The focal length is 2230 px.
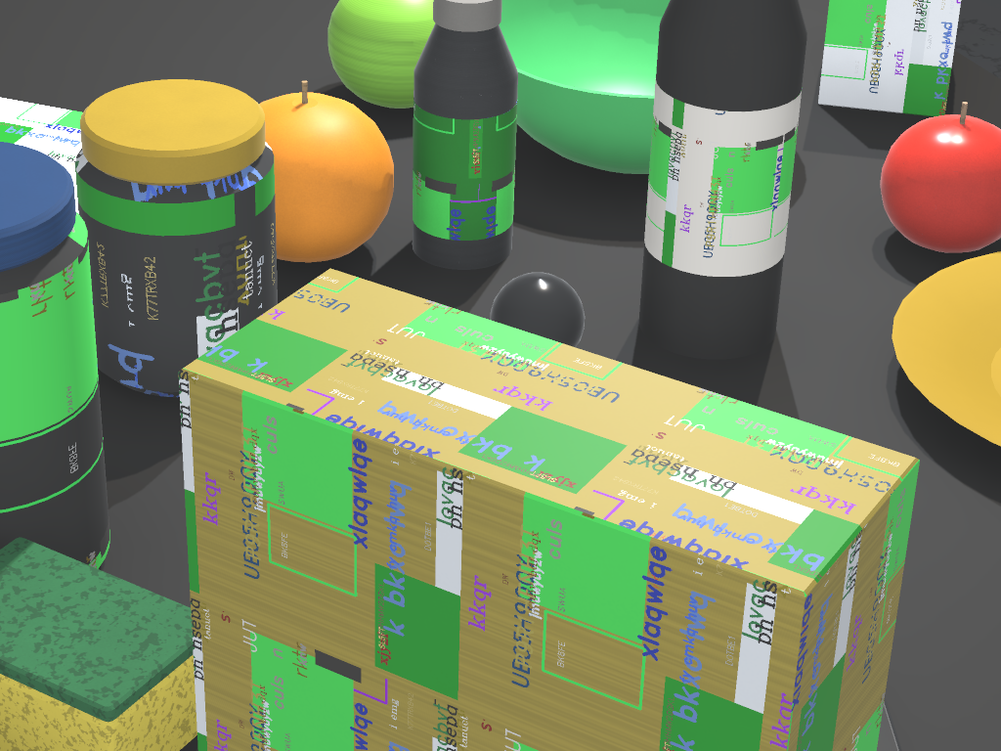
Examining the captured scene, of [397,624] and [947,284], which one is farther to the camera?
[947,284]

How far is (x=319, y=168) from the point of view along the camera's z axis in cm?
96.8

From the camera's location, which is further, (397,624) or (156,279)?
(156,279)

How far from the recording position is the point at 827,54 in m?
1.169

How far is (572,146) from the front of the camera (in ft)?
3.510

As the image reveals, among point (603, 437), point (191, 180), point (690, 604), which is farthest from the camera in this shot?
point (191, 180)

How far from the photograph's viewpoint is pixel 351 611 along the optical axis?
54.7cm

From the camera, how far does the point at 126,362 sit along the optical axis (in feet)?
2.955

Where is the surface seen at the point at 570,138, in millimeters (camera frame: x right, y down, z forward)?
(33, -113, 1064)

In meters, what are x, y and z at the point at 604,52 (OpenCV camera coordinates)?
(0.055, -0.171, 1.177)

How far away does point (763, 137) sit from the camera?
90.0 cm

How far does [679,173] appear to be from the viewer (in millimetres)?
913

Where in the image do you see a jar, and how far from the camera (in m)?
(175,224), 0.864 m

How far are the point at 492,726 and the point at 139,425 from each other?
38.7 cm

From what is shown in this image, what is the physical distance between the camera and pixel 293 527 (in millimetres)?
544

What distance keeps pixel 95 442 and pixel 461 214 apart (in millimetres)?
271

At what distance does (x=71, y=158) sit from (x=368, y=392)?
535 millimetres

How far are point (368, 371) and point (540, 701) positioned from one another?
3.55 inches
